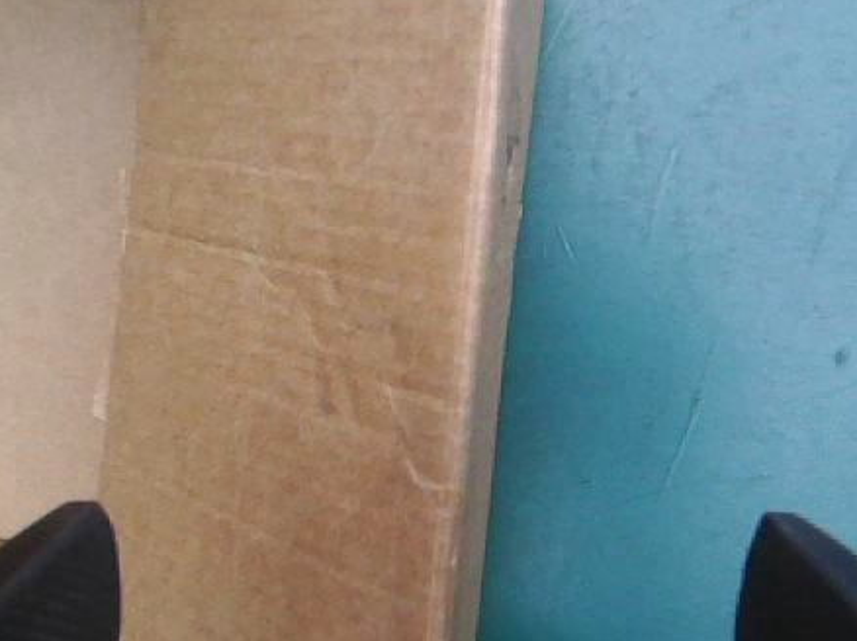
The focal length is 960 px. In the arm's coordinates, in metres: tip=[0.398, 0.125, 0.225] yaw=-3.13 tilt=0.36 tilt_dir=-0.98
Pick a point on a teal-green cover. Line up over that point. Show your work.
Teal-green cover: at (773, 194)
Spot straight below the gripper: (527, 409)
Error right in the image ≈ 0.061 m
Error up in the image ≈ 0.059 m
Image right, in the arm's axes = (cos(yaw), sin(yaw)) = (cos(-3.13), sin(-3.13)) = (-1.000, -0.012)
Image up, in the arm's axes = (-sin(yaw), cos(yaw)) = (0.012, -1.000)
Move = error right × image right + error up × image up = 0.061 × (-1.000, -0.012) + 0.059 × (0.012, -1.000) = (-0.060, -0.060) m
New position = tip + move = (0.398, 0.125) + (-0.060, -0.060) = (0.338, 0.065) m
Distance to move = √((-0.060)² + (-0.060)²) = 0.085 m
Lined up before the move (within 0.02 m)? 0.085 ≥ 0.02, so no
